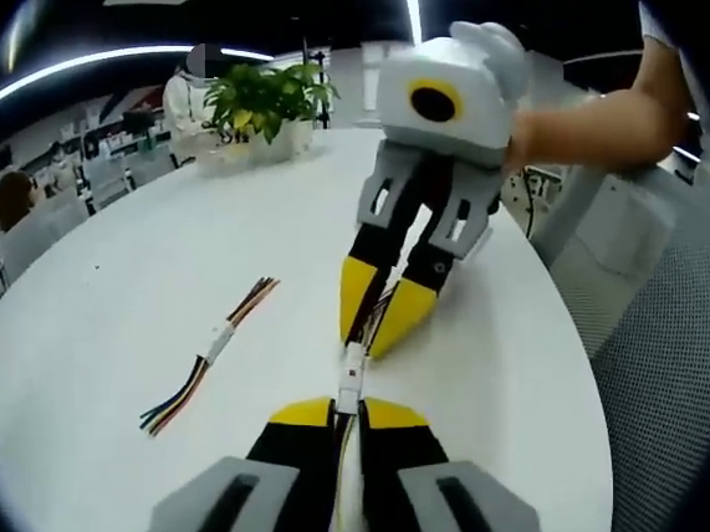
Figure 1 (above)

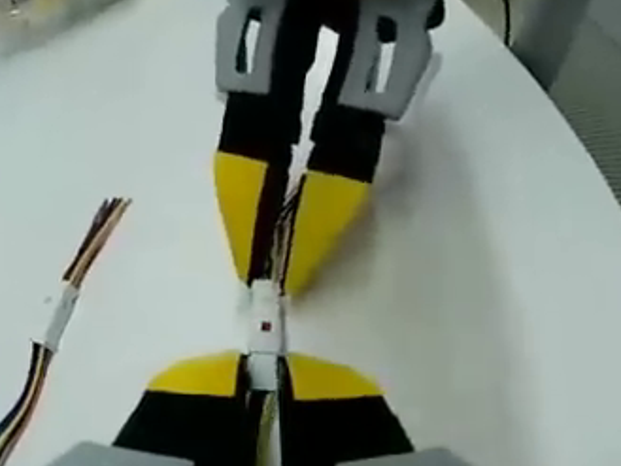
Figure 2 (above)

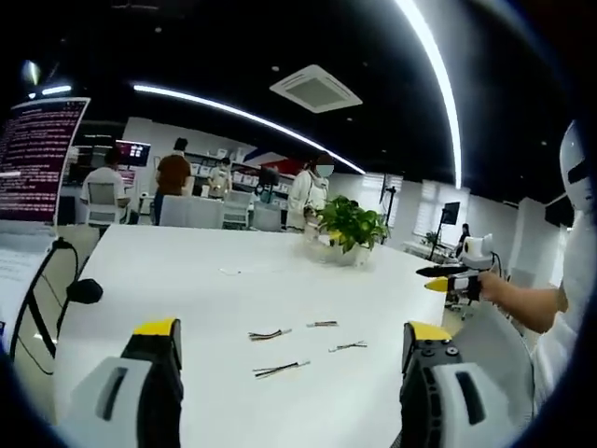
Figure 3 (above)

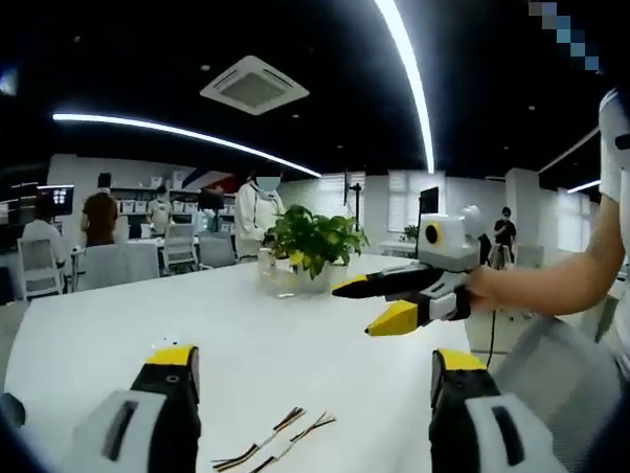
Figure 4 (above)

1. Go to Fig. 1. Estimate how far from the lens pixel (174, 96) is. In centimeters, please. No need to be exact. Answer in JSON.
{"answer_cm": 96}
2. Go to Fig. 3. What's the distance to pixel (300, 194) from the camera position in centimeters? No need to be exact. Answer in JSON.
{"answer_cm": 178}
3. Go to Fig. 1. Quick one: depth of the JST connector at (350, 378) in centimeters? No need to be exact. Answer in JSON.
{"answer_cm": 13}
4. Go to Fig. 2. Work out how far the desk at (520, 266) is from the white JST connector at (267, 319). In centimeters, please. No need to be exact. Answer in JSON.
{"answer_cm": 11}
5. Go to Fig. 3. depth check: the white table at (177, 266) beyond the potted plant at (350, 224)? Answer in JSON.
{"answer": false}
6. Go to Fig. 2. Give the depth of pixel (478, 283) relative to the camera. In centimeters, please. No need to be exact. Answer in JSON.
{"answer_cm": 15}
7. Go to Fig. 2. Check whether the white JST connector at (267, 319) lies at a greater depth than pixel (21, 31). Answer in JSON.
{"answer": false}
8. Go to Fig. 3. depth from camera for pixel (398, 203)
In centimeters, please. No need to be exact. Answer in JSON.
{"answer_cm": 535}
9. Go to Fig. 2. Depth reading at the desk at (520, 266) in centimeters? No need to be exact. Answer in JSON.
{"answer_cm": 15}
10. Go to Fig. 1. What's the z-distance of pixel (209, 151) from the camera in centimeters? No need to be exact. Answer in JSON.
{"answer_cm": 68}
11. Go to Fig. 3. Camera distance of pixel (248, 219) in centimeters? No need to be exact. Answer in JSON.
{"answer_cm": 331}
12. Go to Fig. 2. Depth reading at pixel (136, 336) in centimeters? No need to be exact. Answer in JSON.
{"answer_cm": 15}
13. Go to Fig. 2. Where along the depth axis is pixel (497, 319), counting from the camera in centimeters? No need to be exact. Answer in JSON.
{"answer_cm": 14}
